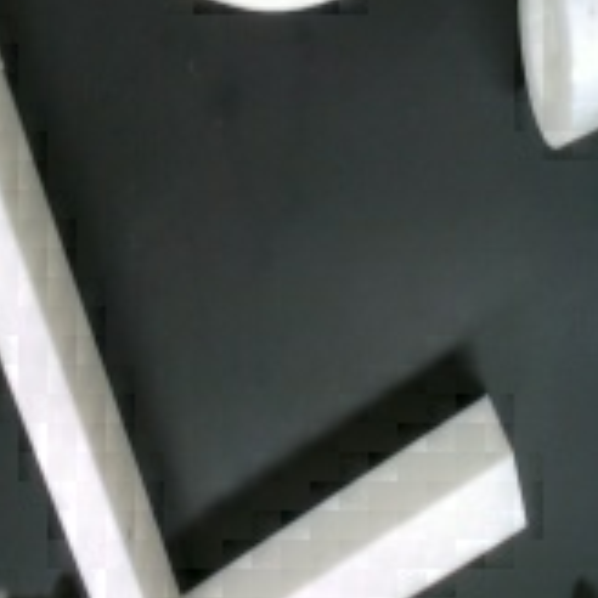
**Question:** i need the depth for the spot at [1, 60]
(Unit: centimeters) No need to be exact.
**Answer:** 22cm

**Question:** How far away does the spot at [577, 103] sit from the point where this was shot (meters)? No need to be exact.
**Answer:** 0.20m

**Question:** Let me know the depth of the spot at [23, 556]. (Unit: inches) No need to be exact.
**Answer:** 10in

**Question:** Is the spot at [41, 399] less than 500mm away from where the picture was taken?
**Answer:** yes

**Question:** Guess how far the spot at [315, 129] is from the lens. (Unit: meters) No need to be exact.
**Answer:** 0.23m

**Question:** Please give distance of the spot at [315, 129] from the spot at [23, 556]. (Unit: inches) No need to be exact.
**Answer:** 7in

